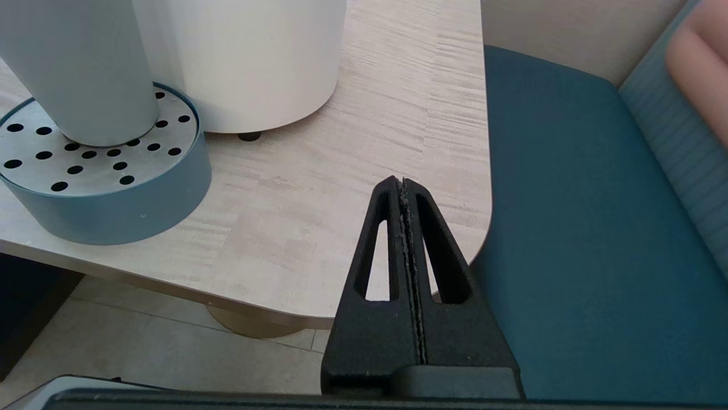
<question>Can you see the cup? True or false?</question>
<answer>true</answer>
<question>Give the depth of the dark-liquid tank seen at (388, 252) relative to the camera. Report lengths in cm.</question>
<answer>This photo doesn't show any dark-liquid tank.</answer>
